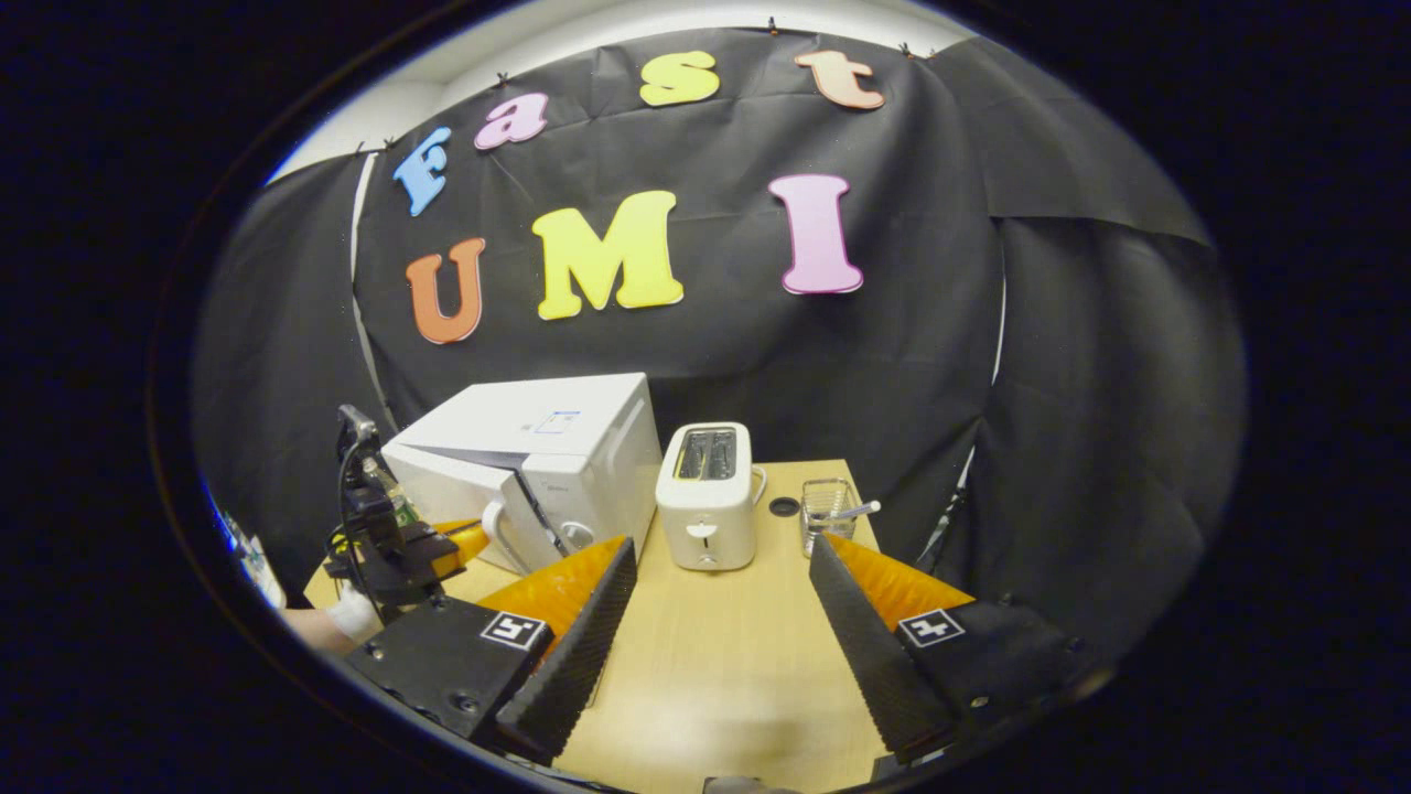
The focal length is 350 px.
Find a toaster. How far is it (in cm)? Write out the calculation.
Pixel: (707, 496)
Opposite edges: (655, 496), (757, 496)
Apparent size = 757 − 655 = 102 px
Physical size ≈ 12.9 cm
Depth = focal length × physical size ÷ apparent size = 350 × 12.9 ÷ 102 = 44.3 cm
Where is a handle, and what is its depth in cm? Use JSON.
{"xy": [493, 528], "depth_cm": 30.7}
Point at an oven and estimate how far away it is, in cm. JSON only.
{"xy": [540, 463], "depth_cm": 35.8}
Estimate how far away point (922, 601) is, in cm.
7.8
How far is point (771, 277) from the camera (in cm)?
67.9
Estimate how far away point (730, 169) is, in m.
0.602
